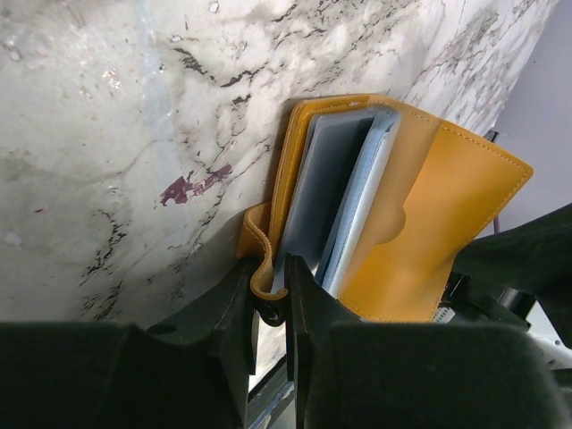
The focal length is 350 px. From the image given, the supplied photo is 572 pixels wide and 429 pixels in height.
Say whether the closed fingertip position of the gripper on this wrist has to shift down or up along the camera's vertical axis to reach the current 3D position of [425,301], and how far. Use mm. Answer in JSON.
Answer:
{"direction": "down", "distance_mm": 25}

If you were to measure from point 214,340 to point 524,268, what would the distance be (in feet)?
0.663

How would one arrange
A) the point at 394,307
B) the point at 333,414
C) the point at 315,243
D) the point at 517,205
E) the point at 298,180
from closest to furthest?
the point at 333,414
the point at 298,180
the point at 315,243
the point at 394,307
the point at 517,205

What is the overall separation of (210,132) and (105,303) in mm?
57

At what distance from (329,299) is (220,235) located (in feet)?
0.163

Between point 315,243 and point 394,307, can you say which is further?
point 394,307

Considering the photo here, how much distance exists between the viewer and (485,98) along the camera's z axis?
0.401 m

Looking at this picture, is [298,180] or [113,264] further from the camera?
[298,180]

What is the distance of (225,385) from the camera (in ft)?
0.226

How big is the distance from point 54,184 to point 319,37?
0.288ft

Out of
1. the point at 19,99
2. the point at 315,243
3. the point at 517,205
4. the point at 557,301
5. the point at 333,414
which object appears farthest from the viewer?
the point at 517,205

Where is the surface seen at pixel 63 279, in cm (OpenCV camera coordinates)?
(-5.4, 1.5, 8.4)

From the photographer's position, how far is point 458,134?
154 mm

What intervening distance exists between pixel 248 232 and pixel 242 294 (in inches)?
1.38

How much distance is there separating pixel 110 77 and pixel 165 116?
0.053 ft

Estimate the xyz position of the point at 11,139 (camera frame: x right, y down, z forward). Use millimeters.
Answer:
(-49, -14, 61)

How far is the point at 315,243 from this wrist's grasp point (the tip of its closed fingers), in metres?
0.021

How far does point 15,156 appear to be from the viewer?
0.205 feet

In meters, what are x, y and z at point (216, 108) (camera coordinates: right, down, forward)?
(-0.019, -0.030, 0.094)

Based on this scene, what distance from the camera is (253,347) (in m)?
0.119

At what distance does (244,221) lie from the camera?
130 millimetres

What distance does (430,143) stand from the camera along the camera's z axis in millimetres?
159

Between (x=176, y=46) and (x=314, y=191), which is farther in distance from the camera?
(x=314, y=191)

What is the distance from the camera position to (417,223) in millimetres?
175

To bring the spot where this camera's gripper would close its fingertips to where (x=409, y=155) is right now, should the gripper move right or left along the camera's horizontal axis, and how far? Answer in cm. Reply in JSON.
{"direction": "right", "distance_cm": 6.2}

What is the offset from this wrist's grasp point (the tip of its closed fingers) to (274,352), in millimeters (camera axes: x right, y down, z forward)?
(-4, 80, 108)

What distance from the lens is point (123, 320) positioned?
10.8 cm
